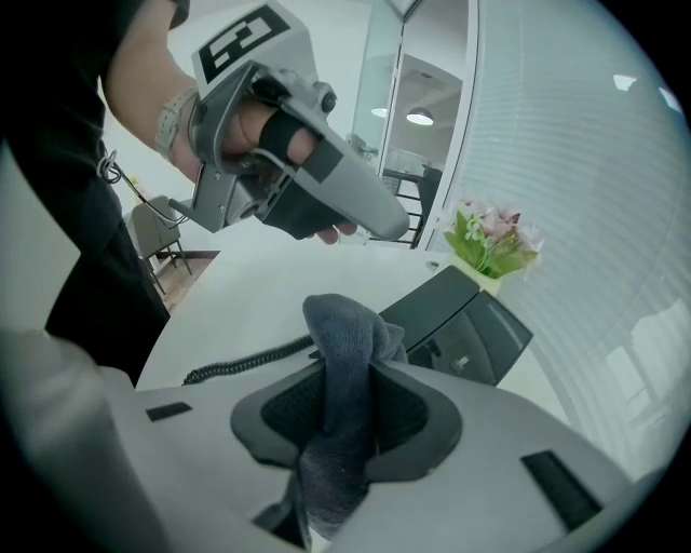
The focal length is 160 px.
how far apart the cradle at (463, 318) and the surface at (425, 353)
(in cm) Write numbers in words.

five centimetres

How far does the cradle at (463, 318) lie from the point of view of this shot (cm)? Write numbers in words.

thirteen centimetres

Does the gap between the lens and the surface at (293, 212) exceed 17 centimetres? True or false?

false

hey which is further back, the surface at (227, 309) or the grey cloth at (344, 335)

the surface at (227, 309)

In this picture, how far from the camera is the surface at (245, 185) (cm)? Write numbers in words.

nine centimetres

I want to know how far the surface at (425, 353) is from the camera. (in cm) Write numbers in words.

thirteen centimetres

